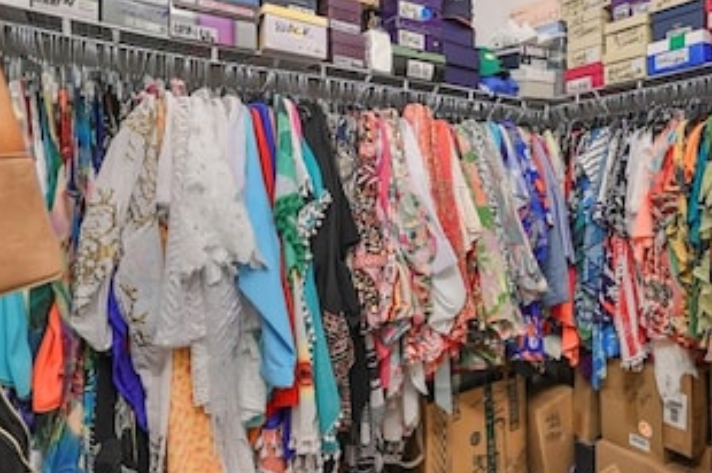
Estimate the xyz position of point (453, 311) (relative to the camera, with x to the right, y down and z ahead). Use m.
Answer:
(0.32, 0.22, 1.44)

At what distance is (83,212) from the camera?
1.29 m

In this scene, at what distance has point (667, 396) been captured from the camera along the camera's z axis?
1.49 m

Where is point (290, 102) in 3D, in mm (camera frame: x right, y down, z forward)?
(-142, -376, 1411)

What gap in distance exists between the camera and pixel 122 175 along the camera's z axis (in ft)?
4.05

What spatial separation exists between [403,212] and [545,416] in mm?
1112

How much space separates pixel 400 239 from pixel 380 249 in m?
0.07

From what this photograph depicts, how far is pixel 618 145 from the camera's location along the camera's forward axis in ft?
5.16

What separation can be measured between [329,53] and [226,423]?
1.06m

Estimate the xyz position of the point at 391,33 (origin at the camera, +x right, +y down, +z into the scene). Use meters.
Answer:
(0.16, -0.72, 1.69)

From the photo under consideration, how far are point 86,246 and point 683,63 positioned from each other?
5.78ft

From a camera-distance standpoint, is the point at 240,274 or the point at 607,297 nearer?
the point at 240,274

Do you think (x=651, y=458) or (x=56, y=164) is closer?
(x=56, y=164)

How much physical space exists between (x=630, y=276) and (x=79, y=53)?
1736 mm

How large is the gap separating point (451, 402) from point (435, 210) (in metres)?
0.68

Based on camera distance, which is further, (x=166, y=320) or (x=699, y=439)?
(x=699, y=439)

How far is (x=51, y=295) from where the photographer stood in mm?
1217

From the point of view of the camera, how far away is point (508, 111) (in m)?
1.94

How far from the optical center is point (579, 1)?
1.79m

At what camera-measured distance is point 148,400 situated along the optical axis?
129cm

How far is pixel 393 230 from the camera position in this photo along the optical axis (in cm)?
143
